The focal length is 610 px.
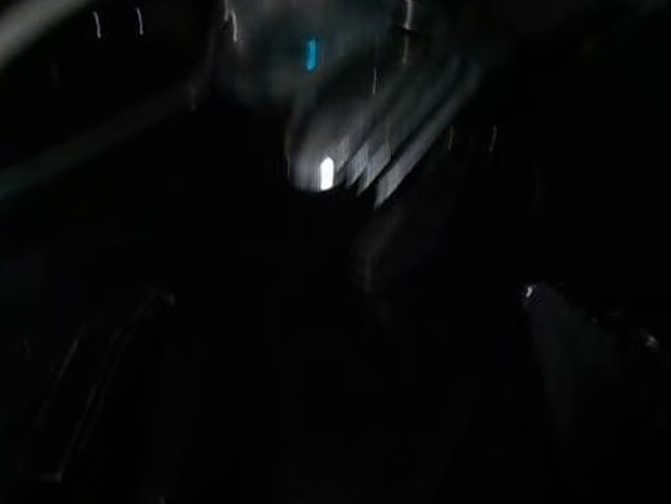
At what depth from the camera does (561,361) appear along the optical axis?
0.097 meters

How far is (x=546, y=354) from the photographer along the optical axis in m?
0.101

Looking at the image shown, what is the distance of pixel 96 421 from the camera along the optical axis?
0.072 m

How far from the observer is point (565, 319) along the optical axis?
9.7cm

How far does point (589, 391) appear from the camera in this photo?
0.090m

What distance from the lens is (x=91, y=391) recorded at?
74 millimetres

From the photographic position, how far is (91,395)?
74mm
